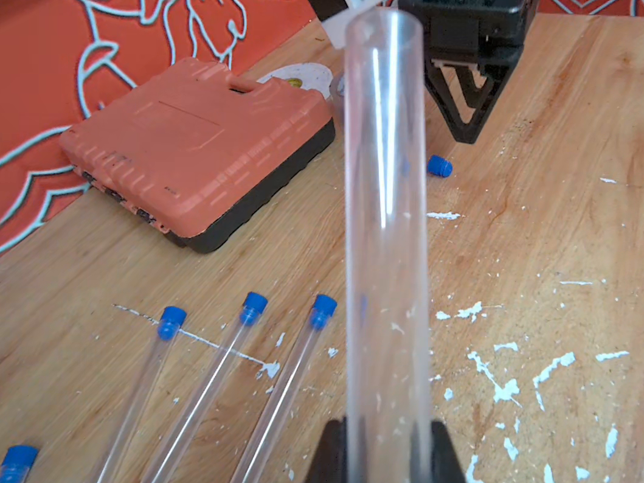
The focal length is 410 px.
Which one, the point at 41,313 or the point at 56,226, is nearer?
the point at 41,313

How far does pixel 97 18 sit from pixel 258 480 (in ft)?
1.71

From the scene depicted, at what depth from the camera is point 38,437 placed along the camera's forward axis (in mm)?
336

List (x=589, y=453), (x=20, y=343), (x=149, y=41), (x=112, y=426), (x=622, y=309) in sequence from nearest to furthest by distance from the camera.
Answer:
(x=589, y=453)
(x=622, y=309)
(x=112, y=426)
(x=20, y=343)
(x=149, y=41)

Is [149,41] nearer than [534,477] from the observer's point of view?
No

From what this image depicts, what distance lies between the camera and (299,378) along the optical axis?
0.29 metres

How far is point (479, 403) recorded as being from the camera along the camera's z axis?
0.783 feet

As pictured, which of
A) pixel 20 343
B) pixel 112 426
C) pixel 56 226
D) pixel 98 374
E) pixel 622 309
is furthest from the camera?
pixel 56 226

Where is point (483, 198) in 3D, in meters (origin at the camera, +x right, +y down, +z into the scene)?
(0.142, -0.036, 0.336)

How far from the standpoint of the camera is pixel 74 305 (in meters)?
0.42

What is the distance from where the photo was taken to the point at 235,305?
35.3 cm

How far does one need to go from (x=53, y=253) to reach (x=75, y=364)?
0.523 ft

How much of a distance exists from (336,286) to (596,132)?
27.5 centimetres

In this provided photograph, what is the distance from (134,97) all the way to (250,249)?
0.28 m

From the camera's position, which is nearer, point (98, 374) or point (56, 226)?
point (98, 374)

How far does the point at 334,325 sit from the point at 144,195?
20.7cm

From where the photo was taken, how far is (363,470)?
2.74 inches

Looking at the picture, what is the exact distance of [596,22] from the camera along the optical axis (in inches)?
17.87

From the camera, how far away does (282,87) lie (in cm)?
45.4

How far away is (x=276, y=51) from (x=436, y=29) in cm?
50.1

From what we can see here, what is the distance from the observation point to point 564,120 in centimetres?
36.3

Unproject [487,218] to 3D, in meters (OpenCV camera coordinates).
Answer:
(0.139, -0.018, 0.321)

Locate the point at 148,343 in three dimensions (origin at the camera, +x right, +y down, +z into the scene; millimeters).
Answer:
(-130, 73, 356)
